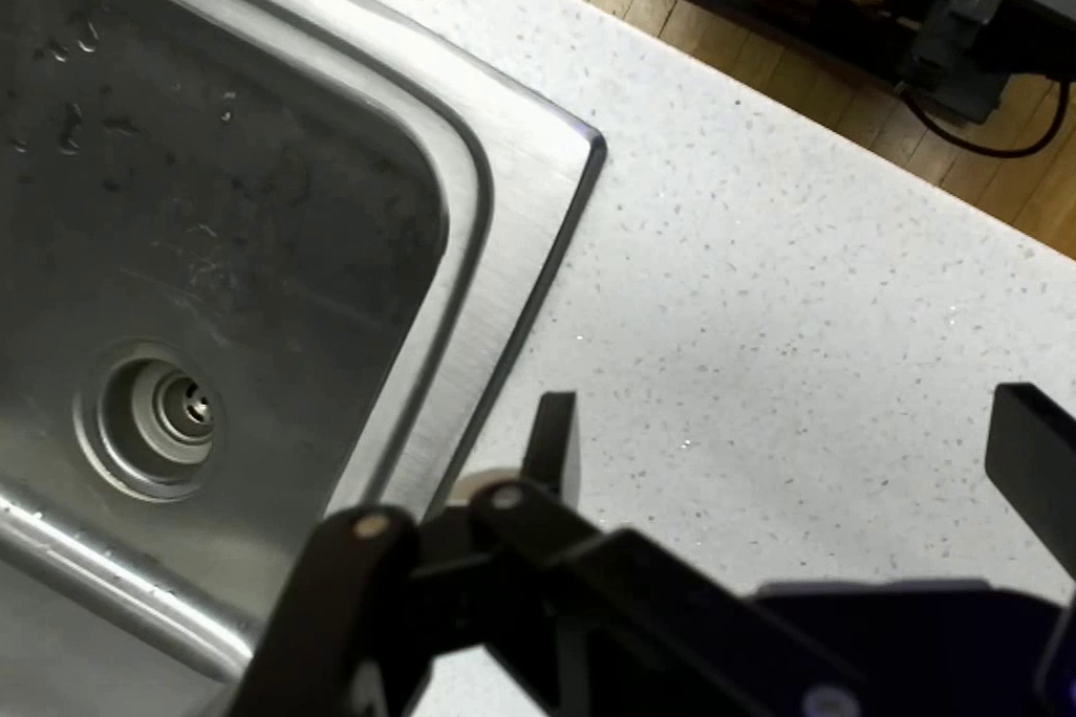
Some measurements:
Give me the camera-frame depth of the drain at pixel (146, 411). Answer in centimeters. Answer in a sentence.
The z-distance from the camera to the drain at pixel (146, 411) is 55.3 cm.
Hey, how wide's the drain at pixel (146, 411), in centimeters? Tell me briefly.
The drain at pixel (146, 411) is approximately 10.3 cm in width.
